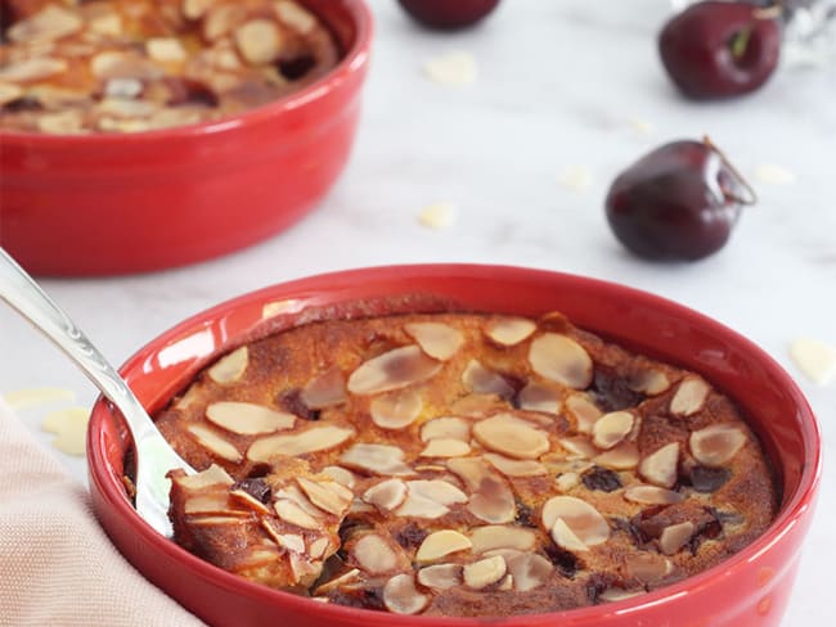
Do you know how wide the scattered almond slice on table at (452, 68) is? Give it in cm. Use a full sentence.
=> The width across the scattered almond slice on table at (452, 68) works out to 0.9 centimeters.
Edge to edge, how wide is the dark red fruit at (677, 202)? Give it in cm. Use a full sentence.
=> From the image, the width of the dark red fruit at (677, 202) is estimated at 2.5 centimeters.
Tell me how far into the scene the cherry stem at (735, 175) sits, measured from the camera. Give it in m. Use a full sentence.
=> The z-distance from the camera to the cherry stem at (735, 175) is 0.534 meters.
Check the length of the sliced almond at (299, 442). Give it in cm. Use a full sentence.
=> Physically, the sliced almond at (299, 442) is about 1.9 centimeters in length.
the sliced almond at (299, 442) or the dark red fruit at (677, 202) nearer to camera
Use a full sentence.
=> Out of the sliced almond at (299, 442) and the dark red fruit at (677, 202), closest to the camera is the sliced almond.
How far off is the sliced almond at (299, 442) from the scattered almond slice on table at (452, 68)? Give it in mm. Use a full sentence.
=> The distance from the scattered almond slice on table at (452, 68) to the sliced almond at (299, 442) is 206 millimeters.
